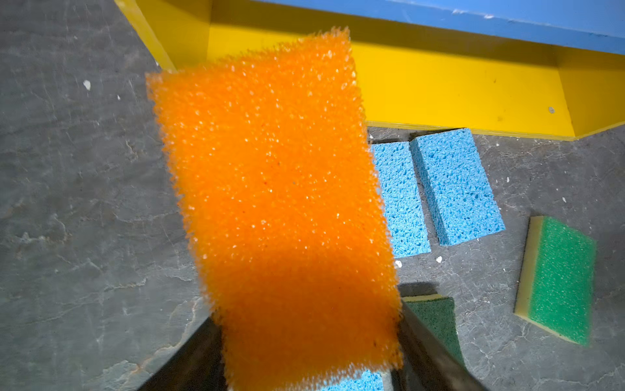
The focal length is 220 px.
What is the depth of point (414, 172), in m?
0.250
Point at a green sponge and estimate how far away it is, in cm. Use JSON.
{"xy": [554, 296], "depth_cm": 23.8}
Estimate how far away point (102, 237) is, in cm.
20.7
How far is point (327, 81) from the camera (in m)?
0.074
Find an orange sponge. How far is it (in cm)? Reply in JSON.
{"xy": [261, 117], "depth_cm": 7.3}
